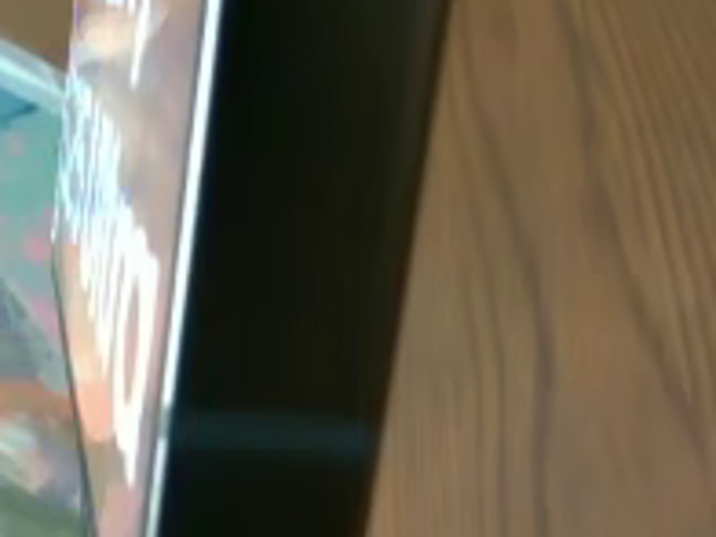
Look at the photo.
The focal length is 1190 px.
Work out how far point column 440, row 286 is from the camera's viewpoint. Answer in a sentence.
Point column 440, row 286 has a depth from the camera of 58cm.
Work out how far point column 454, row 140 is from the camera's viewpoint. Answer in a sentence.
Point column 454, row 140 has a depth from the camera of 66cm.
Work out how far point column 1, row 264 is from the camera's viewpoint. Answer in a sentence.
Point column 1, row 264 has a depth from the camera of 91cm.
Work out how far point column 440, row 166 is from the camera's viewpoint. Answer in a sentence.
Point column 440, row 166 has a depth from the camera of 65cm.
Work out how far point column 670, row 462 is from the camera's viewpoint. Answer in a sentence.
Point column 670, row 462 has a depth from the camera of 38cm.
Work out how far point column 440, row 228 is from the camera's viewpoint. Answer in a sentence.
Point column 440, row 228 has a depth from the camera of 62cm.
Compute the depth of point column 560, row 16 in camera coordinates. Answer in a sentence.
Along the camera's viewing axis, point column 560, row 16 is 62cm out.
